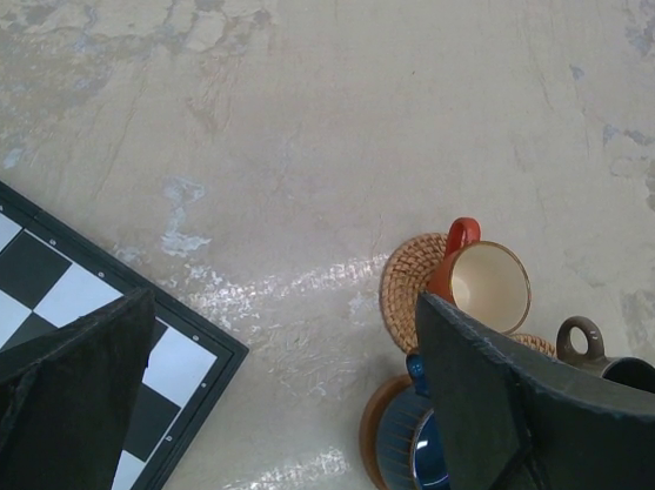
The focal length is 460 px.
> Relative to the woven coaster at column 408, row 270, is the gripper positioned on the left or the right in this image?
left
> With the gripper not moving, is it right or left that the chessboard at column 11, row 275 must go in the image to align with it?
right
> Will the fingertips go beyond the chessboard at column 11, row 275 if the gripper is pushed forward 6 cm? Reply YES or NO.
NO
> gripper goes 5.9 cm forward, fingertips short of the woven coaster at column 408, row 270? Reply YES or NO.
YES
